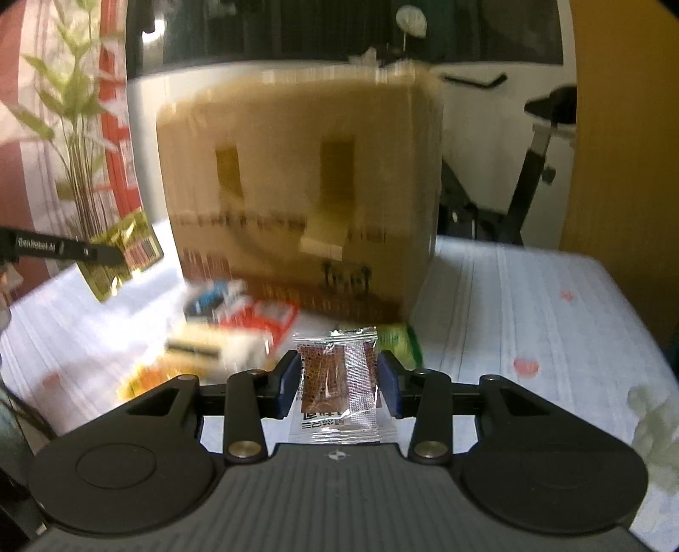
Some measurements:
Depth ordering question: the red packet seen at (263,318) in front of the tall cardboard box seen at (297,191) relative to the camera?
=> no
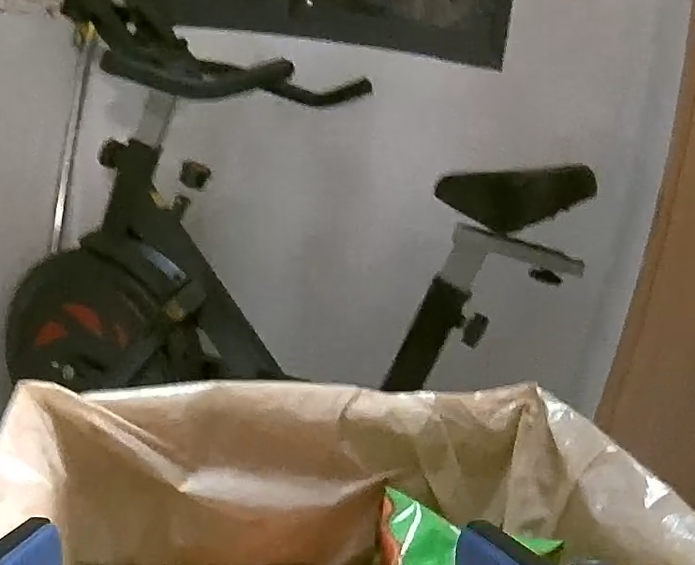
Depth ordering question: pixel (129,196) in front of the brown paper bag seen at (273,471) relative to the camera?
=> no
